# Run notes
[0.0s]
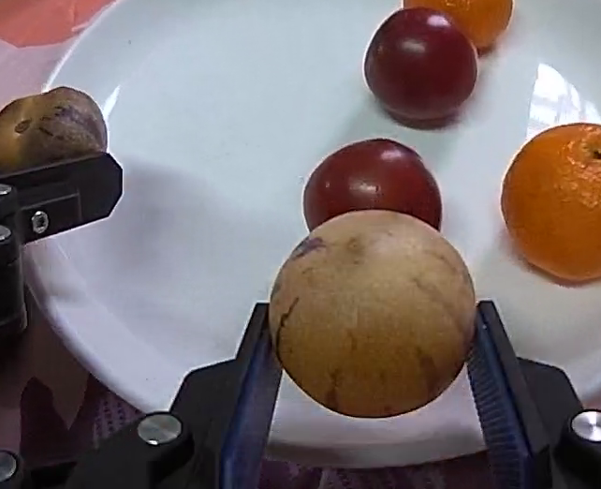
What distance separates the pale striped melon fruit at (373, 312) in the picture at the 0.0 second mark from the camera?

98 mm

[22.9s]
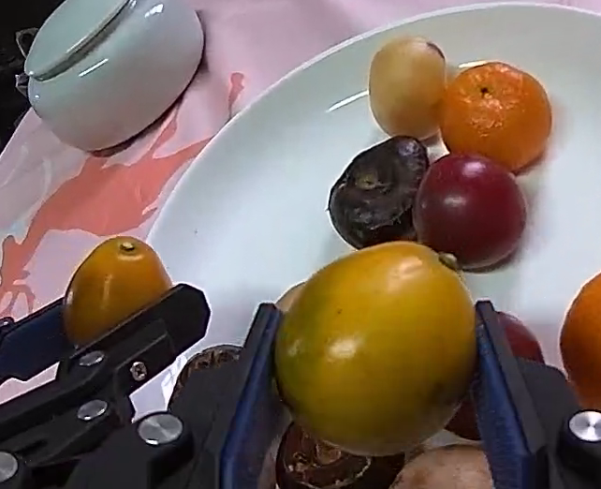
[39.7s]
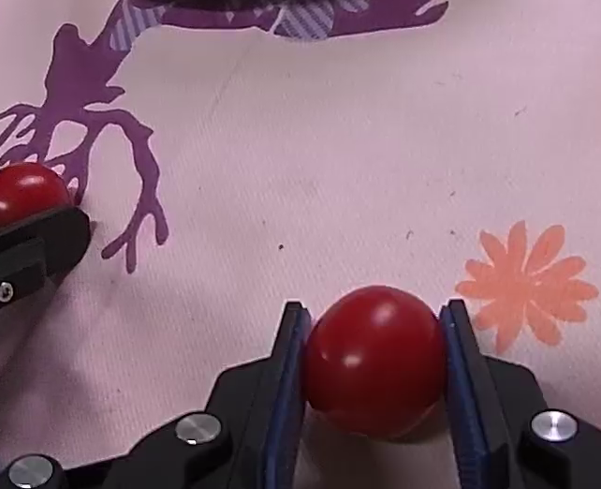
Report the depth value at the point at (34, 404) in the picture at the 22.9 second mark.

116 mm

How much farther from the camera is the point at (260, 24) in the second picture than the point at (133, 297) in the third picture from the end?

195 mm

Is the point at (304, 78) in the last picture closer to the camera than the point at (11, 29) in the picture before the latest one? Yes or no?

yes

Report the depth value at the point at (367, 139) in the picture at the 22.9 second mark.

264 mm

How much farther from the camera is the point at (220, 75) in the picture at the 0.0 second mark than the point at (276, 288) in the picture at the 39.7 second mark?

92 mm

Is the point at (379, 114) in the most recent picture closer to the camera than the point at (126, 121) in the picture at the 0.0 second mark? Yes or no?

yes

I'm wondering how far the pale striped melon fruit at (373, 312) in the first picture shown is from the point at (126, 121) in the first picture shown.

168 mm

